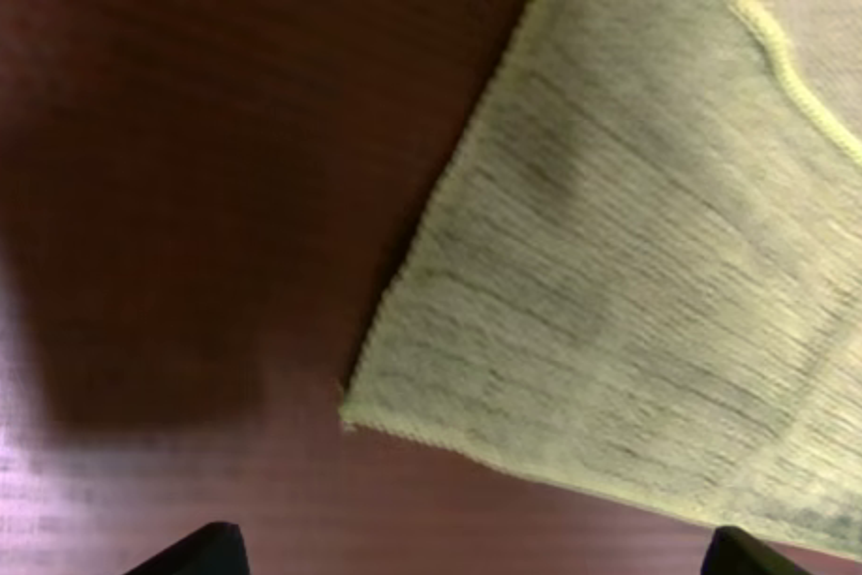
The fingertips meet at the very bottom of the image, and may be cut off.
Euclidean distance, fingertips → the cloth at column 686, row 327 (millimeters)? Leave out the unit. 107
